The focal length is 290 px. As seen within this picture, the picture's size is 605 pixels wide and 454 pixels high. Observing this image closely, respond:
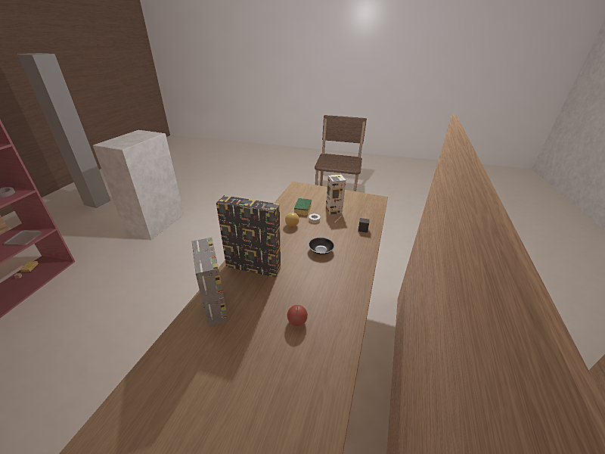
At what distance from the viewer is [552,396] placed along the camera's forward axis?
0.331 m

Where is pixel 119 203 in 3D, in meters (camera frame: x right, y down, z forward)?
(-1.501, -0.190, 2.394)

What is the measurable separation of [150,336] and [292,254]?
3.746 feet

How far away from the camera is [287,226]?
53.80 inches

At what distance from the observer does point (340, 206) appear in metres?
1.454

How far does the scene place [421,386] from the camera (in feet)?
2.990

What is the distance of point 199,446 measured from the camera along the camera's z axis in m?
0.636

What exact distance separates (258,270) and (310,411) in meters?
0.510

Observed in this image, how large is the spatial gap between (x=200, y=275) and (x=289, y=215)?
618 millimetres

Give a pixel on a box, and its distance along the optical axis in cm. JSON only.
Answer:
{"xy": [250, 234], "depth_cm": 100.1}

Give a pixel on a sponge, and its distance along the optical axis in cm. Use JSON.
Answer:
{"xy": [302, 206], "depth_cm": 145.4}

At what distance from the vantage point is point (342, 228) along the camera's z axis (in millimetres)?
1367

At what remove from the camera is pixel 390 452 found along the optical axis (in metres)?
1.187

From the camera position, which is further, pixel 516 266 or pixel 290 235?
pixel 290 235

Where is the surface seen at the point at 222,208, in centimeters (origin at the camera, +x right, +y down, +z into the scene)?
(-26.6, -6.2, 97.1)

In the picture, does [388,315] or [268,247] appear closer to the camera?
[268,247]

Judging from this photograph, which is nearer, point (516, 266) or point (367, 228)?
point (516, 266)

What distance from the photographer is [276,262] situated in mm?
1052

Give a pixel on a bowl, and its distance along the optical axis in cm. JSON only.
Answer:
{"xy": [321, 245], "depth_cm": 124.4}

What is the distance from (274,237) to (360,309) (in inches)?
14.65
